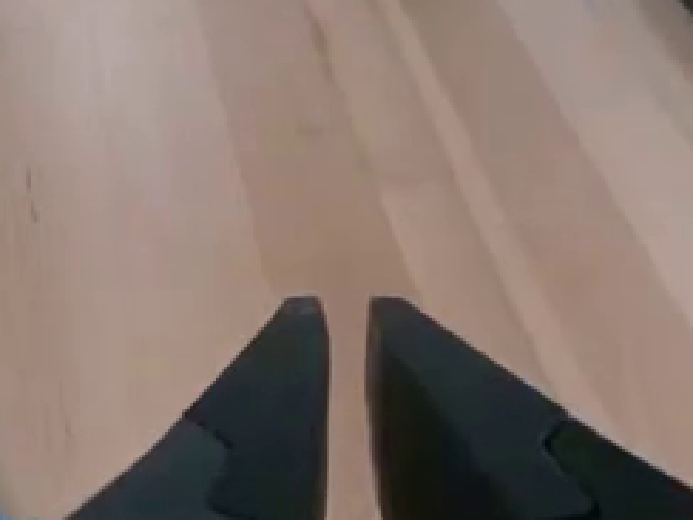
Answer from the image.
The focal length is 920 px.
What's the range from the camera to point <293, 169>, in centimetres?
33.6 centimetres.
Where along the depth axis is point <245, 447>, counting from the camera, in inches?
2.8 inches.
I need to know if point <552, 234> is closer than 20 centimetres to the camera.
No.
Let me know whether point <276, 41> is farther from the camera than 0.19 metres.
Yes.
